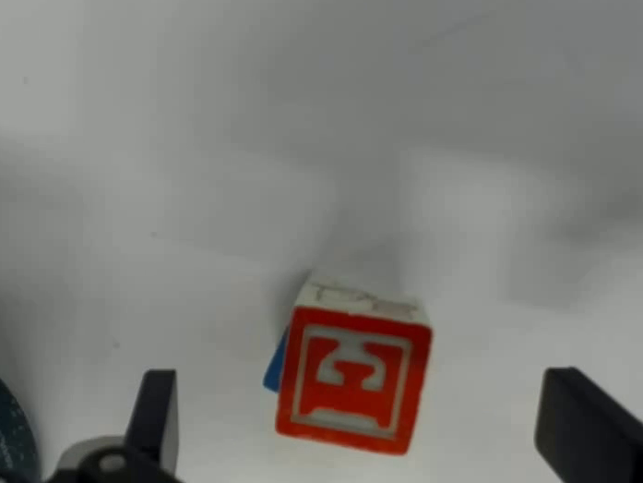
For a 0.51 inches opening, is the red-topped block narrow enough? no
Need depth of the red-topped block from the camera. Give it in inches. 5.6 inches
